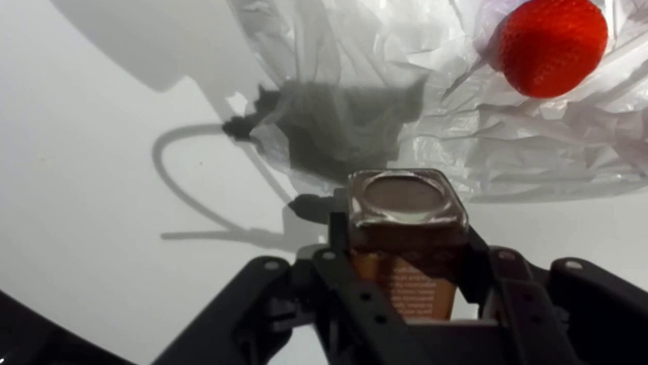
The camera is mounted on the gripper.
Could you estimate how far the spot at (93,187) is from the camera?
30.9 cm
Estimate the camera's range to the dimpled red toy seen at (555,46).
16.0 cm
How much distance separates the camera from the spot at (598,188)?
22.0 cm
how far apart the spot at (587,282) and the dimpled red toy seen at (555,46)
10.3 cm
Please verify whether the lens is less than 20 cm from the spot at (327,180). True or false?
false
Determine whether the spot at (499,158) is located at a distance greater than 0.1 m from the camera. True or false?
true
